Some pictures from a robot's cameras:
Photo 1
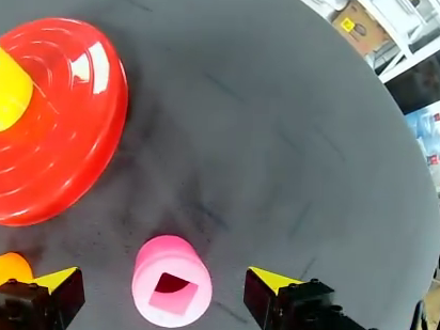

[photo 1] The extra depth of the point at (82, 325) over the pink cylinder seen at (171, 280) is 2.0 centimeters.
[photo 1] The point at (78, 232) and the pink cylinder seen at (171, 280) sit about 7.8 centimeters from each other.
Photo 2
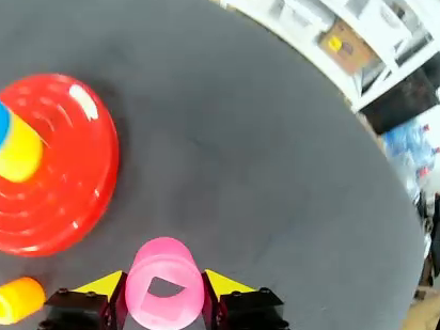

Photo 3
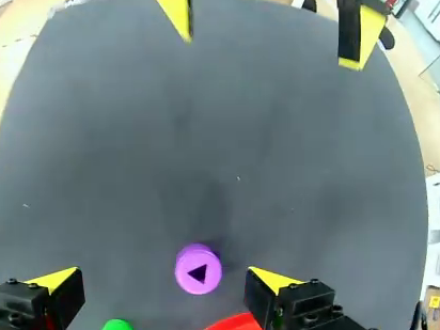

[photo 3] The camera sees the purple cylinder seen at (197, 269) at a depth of 13.8 centimeters.
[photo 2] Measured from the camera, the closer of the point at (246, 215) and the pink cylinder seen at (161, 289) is the pink cylinder seen at (161, 289).
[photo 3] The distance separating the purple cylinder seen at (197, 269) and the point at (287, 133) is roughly 16.4 centimeters.
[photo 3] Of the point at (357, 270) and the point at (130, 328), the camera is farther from the point at (357, 270).
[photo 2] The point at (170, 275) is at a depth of 8.9 centimeters.
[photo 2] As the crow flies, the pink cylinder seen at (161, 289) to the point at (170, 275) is 9.2 centimeters.
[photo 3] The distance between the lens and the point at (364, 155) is 23.9 centimeters.
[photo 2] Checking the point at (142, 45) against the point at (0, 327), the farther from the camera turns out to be the point at (142, 45).
